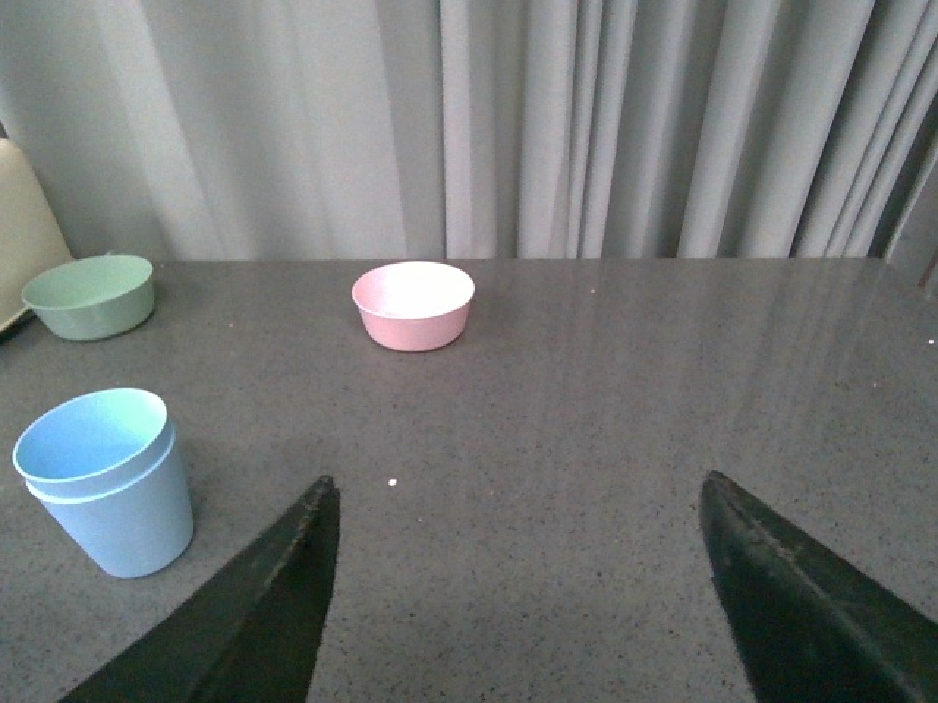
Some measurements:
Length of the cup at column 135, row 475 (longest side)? Somewhere around 11.5 centimetres.
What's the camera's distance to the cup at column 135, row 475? Maybe 31.2 centimetres.
